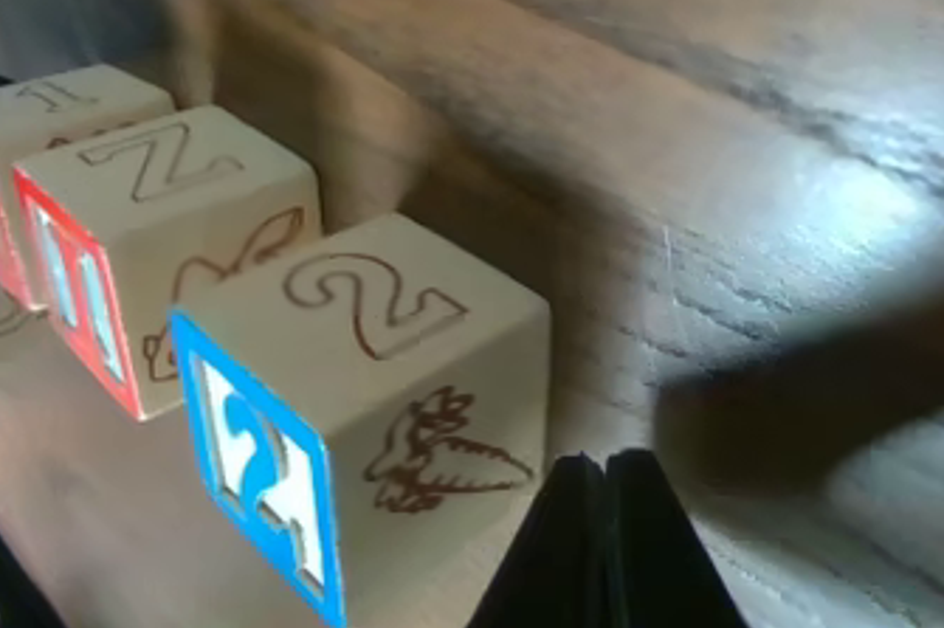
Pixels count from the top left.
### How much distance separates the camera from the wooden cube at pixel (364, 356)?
4 inches

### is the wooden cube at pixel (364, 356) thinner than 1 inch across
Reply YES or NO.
NO

